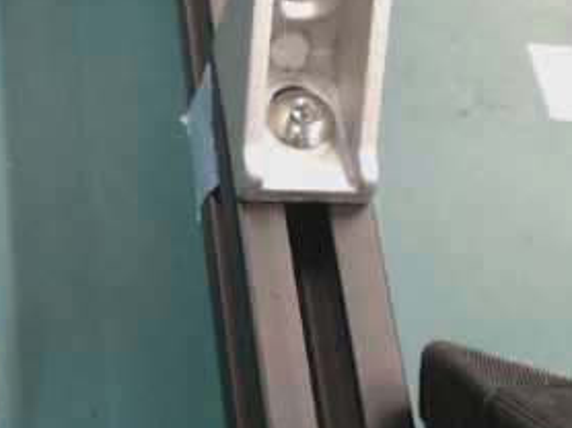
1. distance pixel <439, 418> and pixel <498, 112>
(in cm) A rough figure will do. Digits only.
10
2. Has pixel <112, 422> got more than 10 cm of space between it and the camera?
Yes
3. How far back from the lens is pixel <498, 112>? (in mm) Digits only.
245
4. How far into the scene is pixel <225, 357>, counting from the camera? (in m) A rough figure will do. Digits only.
0.18
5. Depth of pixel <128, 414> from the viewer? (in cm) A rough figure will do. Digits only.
19
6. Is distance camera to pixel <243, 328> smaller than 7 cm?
No
